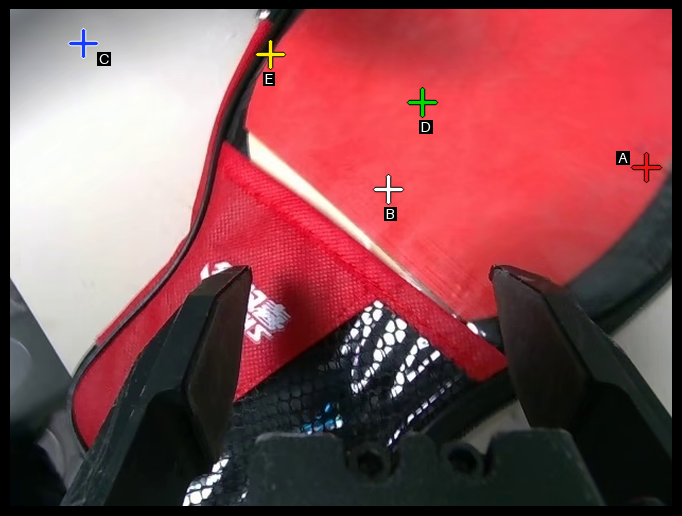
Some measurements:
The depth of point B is 14.7 centimetres.
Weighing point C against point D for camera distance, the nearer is point D.
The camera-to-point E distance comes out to 16.6 centimetres.
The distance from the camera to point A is 13.1 centimetres.
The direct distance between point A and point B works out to 8.1 centimetres.
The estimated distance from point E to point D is 6.5 centimetres.
